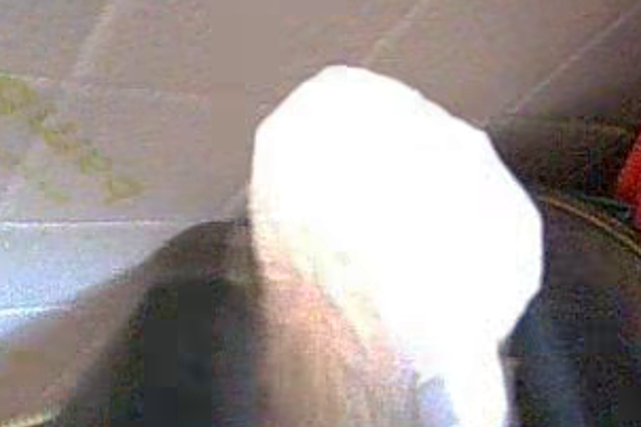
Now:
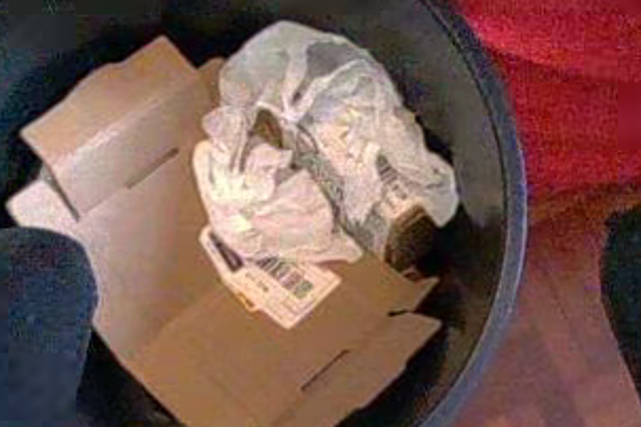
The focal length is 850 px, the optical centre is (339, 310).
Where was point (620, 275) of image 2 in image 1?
on the gripper
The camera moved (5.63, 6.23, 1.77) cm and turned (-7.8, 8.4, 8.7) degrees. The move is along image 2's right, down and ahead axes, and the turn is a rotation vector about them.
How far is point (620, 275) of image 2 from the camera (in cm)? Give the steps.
In image 1: it moves with the camera, so can't triangulate
Depth by eye ≈ 9.9 cm
